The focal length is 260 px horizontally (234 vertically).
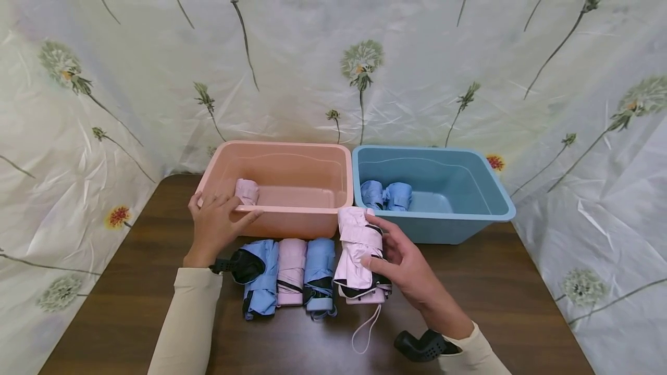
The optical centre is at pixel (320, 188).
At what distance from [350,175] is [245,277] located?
1.035 feet

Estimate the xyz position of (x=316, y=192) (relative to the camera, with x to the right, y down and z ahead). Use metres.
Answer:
(-0.011, 0.014, 0.735)

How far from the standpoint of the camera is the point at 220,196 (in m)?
0.502

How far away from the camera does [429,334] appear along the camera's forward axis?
34.7 cm

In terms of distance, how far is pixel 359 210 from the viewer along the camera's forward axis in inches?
16.49

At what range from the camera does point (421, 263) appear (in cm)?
35.2

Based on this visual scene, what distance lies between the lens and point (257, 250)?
1.763 feet

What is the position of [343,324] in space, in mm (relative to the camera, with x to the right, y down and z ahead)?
(46, 307, 524)

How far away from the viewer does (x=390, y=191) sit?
2.271 ft

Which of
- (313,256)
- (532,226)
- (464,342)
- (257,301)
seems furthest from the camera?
(532,226)

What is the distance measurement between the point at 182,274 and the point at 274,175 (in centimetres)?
37.0

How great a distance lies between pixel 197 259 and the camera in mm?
431

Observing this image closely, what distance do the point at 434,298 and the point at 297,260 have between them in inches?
11.97

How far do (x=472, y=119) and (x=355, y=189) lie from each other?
0.389 meters

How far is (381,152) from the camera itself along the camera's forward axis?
639 millimetres

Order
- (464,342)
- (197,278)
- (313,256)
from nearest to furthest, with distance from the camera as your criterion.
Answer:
(464,342)
(197,278)
(313,256)

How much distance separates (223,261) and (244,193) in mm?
234

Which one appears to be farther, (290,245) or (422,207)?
(422,207)

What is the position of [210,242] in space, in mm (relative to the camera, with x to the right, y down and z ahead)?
(-187, 102, 441)

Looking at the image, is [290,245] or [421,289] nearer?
[421,289]

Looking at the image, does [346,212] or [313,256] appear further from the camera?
[313,256]

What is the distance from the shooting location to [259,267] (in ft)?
1.722

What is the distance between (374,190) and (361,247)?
1.093 ft
